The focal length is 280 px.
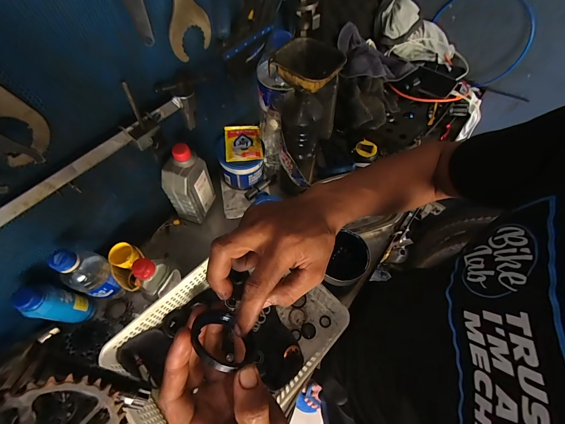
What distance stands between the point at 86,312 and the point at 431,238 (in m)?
1.140

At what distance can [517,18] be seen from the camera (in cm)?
68.1

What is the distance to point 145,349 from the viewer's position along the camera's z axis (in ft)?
1.571

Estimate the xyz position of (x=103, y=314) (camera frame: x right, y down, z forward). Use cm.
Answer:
(-33.2, 19.1, 52.0)

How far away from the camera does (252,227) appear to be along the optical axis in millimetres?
248

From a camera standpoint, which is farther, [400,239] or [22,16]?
[400,239]

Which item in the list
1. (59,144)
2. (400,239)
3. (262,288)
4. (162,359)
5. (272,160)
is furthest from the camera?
(272,160)

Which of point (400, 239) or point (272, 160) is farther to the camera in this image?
point (272, 160)

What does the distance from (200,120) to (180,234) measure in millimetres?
245

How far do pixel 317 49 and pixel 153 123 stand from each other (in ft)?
0.902

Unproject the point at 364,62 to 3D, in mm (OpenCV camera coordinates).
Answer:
(207, -380, 707)

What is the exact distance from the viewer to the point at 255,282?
0.228 metres

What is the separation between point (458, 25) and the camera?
0.753 meters

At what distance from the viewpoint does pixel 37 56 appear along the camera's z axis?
1.048 feet

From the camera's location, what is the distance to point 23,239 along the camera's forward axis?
37.8cm

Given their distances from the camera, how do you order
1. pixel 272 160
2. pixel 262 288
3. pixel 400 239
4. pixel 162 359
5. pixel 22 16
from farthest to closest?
pixel 272 160 > pixel 400 239 > pixel 162 359 > pixel 22 16 > pixel 262 288

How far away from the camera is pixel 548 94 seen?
767mm

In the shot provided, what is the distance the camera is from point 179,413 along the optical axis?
210mm

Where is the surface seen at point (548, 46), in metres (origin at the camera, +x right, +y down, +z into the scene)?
(0.664, -0.412, 0.695)

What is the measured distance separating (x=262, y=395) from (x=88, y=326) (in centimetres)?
45.3

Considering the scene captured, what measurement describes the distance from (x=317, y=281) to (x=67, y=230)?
0.404 m
